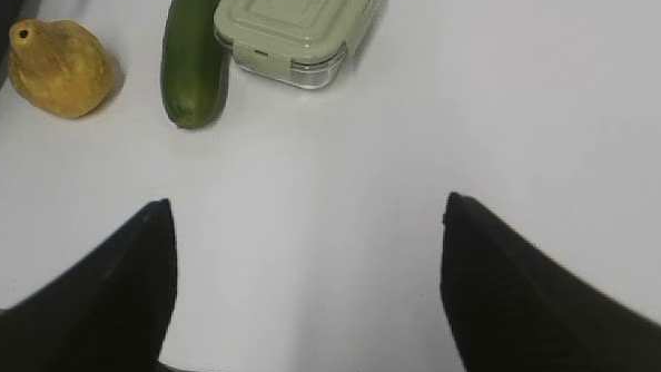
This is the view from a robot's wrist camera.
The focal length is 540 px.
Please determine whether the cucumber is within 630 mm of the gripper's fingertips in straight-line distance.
Yes
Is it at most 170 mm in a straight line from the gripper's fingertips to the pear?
No
